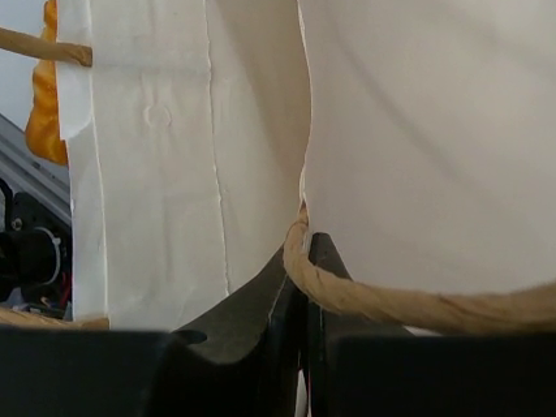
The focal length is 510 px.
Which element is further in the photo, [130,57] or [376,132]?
[376,132]

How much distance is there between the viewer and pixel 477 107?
31.5 cm

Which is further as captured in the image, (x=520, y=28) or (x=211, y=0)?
(x=520, y=28)

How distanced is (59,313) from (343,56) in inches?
18.83

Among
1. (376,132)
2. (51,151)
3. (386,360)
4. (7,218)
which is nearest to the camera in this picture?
(386,360)

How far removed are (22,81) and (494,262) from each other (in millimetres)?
603

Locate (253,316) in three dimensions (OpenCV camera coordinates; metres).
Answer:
(-0.004, 0.018, 0.086)

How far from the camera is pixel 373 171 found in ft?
0.956

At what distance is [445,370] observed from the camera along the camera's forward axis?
3.2cm

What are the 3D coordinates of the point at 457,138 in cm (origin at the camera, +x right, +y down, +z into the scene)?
(11.5, -4.5, 31.6)

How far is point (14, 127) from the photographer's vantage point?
0.680 meters

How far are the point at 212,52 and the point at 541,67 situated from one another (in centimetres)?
21.2

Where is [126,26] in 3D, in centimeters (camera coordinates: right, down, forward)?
(-6.4, -7.8, 22.1)

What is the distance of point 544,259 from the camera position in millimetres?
308

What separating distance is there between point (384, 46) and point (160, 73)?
0.488 feet

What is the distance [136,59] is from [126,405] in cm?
21.0

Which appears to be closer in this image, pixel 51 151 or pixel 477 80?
pixel 477 80

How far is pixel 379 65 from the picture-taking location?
0.307 metres

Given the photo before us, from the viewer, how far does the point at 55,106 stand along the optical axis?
55.3 cm

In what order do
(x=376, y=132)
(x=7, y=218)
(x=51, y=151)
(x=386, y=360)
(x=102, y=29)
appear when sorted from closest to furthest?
(x=386, y=360) → (x=102, y=29) → (x=376, y=132) → (x=51, y=151) → (x=7, y=218)

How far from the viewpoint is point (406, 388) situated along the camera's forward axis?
31mm

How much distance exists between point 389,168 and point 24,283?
0.452m

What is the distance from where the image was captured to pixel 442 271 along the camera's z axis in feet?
0.992
